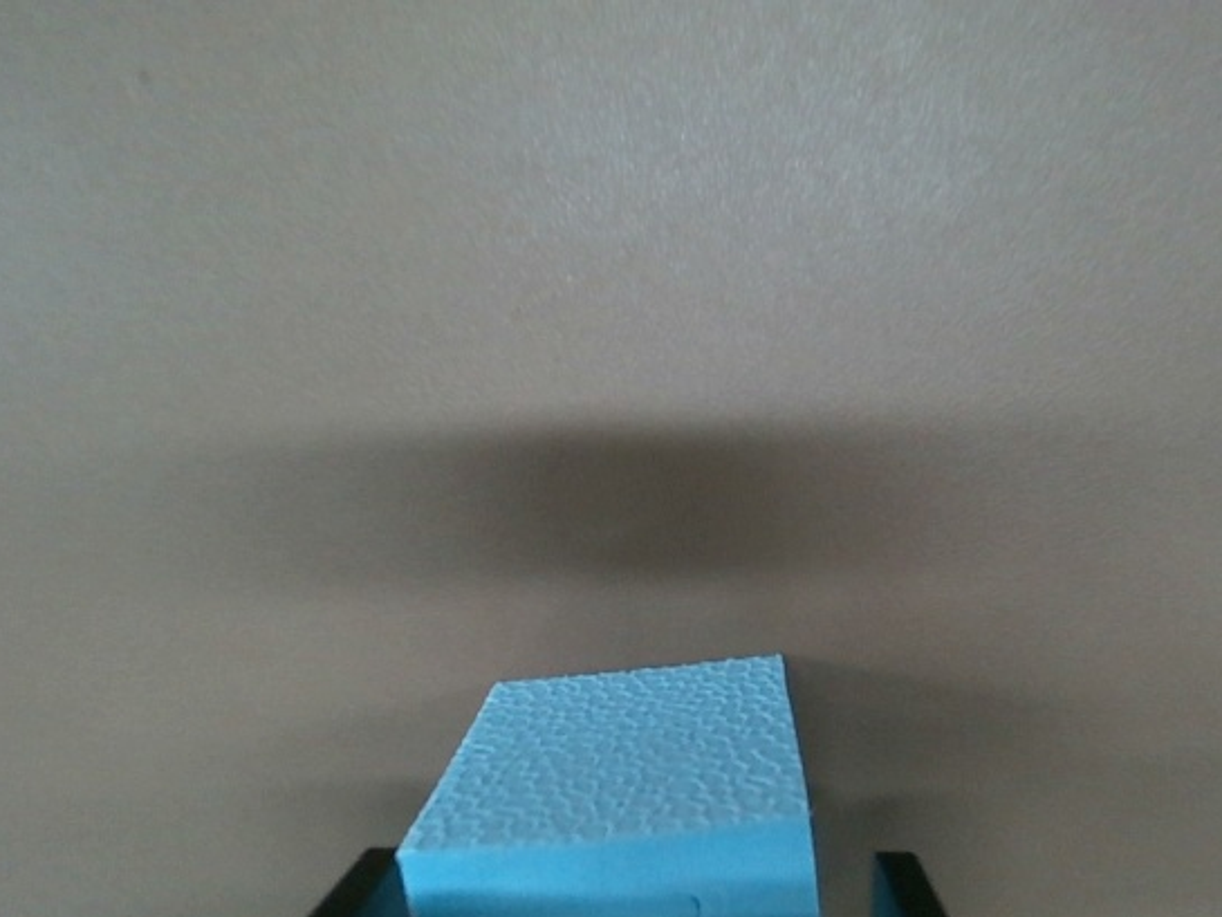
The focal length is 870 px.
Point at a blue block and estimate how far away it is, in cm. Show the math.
Position in the image: (608, 857)
Opposite edges: (411, 904), (812, 864)
Apparent size = √((812 - 411)² + (904 - 864)²) = 403 px
Physical size ≈ 5.9 cm
Depth = focal length · physical size / apparent size = 870 · 5.9 / 403 = 12.7 cm
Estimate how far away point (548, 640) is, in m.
0.18
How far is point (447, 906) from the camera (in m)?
0.13
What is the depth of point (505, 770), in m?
0.15
